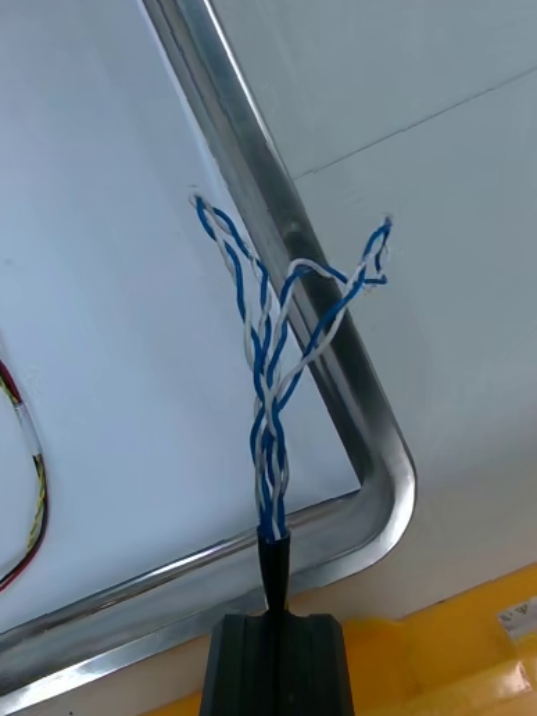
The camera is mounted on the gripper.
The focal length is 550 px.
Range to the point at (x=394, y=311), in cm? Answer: Around 24 cm.
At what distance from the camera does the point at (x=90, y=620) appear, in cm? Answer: That's 26 cm.
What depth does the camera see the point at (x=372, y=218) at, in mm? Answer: 233 mm, roughly.
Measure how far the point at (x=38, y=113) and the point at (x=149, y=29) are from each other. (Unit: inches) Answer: My estimate is 2 in.
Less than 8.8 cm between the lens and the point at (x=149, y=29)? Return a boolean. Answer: False
